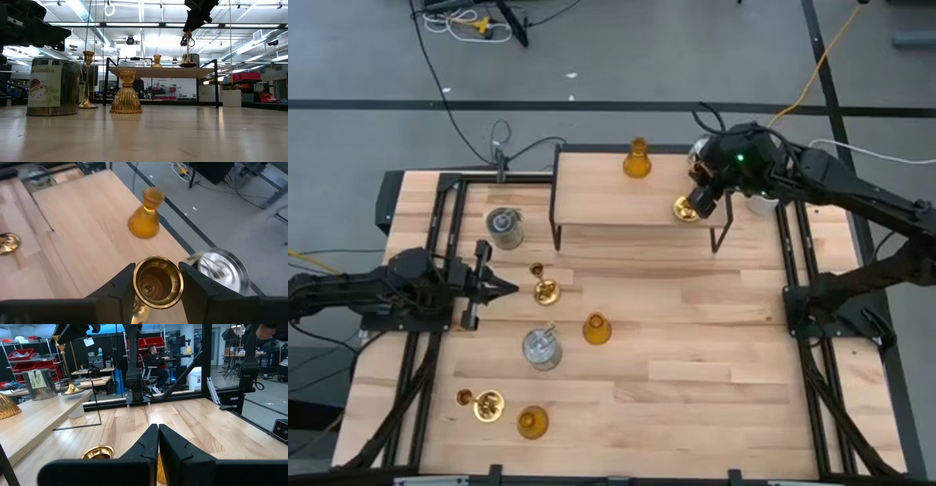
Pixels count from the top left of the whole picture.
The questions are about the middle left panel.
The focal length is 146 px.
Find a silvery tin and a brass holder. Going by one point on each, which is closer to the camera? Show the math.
Silvery tin: at (223, 271), depth ≈ 19.9 cm
Brass holder: at (154, 282), depth ≈ 10.5 cm
Comparison: 10.5 < 19.9
Closer: brass holder
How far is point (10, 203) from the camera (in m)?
0.45
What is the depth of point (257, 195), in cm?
215.3
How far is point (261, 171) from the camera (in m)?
2.06
